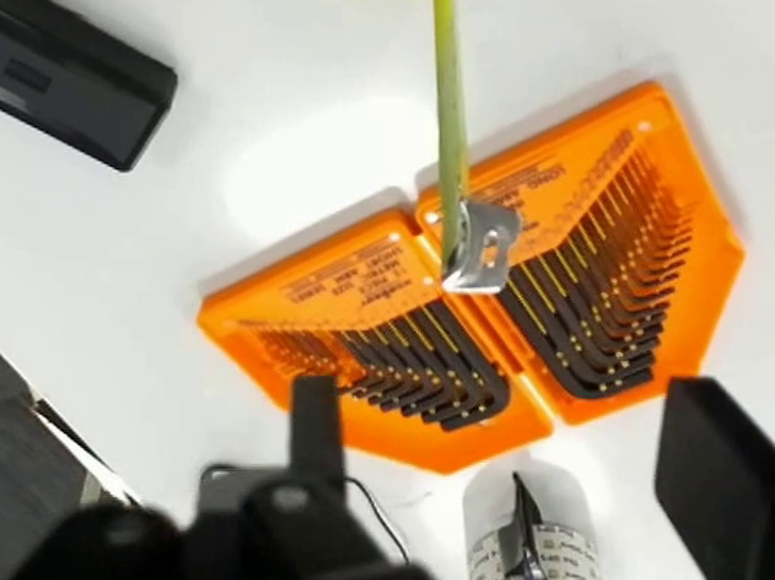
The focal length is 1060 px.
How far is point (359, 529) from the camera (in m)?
0.120
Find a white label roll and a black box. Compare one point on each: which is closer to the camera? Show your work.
White label roll: pixel (536, 563), depth ~ 61.9 cm
Black box: pixel (26, 55), depth ~ 46.5 cm
Compare the depths: 46.5 < 61.9
Answer: black box
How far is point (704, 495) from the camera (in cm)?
15.0
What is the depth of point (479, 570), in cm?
65.0
